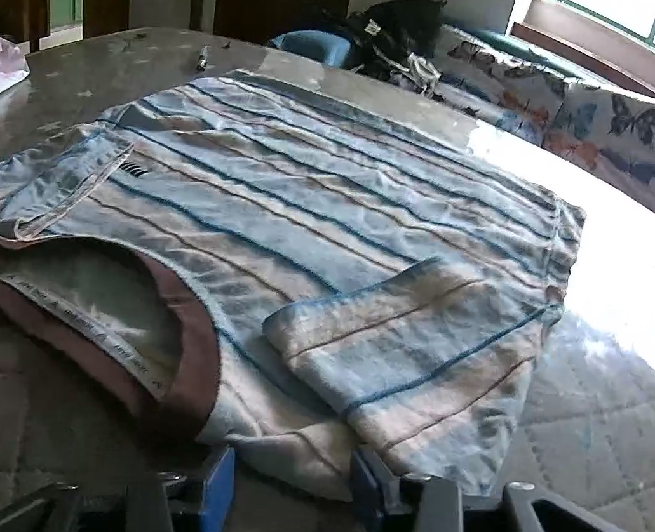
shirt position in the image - (324, 219)
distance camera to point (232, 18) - 261.5 centimeters
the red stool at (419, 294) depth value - red stool not found
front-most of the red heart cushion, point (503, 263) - no red heart cushion in view
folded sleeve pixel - (394, 359)
